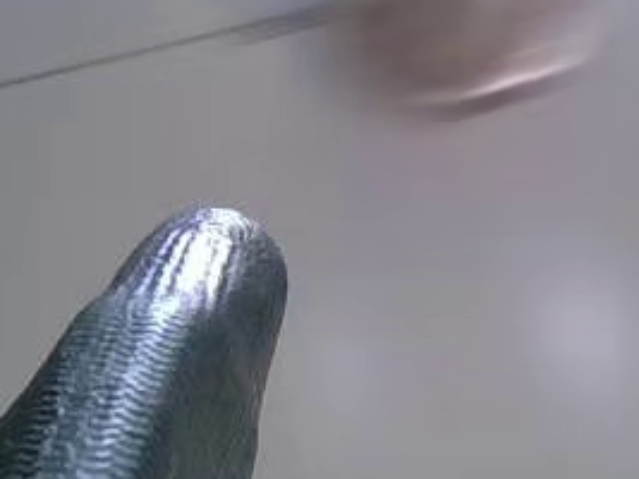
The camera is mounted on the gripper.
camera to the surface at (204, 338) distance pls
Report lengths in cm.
Somewhere near 8.0 centimeters.
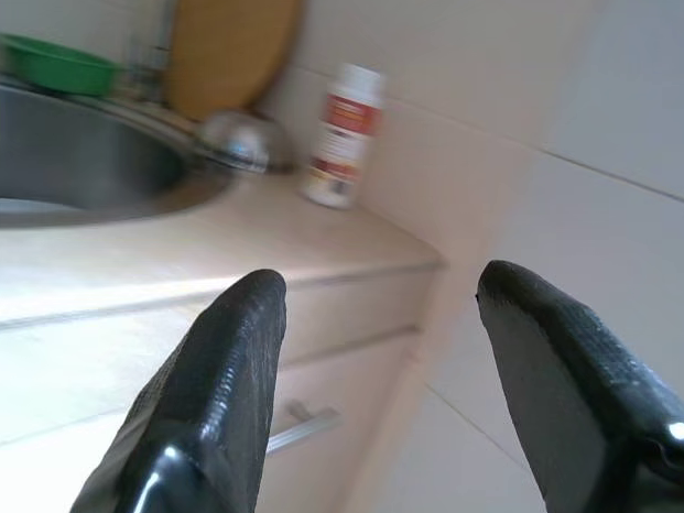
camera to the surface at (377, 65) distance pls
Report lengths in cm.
Somewhere near 49.4 centimeters.
